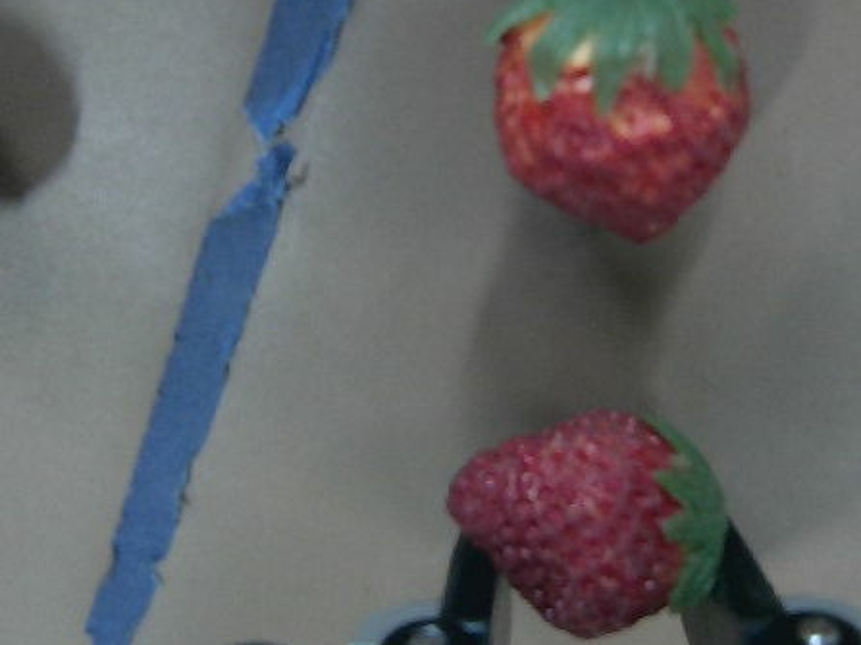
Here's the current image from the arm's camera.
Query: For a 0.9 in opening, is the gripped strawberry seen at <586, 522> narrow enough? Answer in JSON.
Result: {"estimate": false}
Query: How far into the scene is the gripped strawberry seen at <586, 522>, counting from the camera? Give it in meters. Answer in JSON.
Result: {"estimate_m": 0.120}
